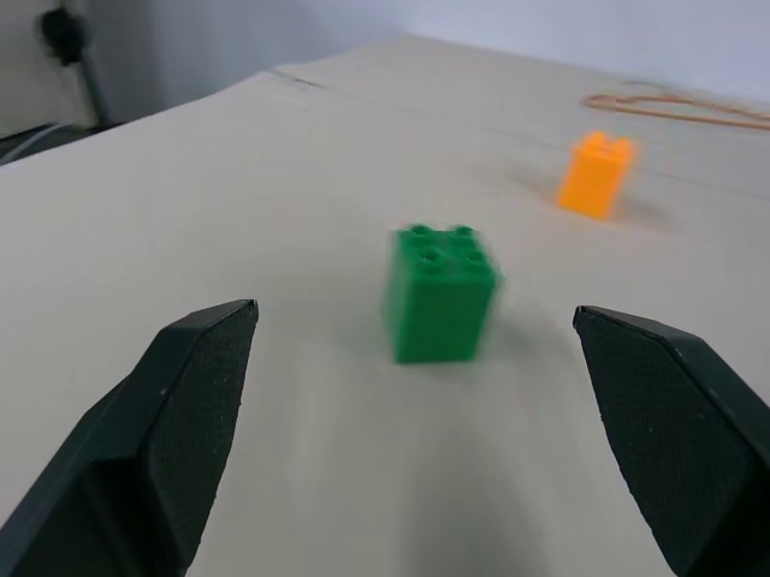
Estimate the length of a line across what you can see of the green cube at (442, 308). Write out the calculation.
Actual size ≈ 4.5 cm
Edges: (441, 362), (445, 230)
Size in pixels = √((445 − 441)² + (362 − 230)²) = 132 px
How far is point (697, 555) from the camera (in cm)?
6.4
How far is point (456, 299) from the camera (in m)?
0.15
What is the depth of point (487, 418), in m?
0.14
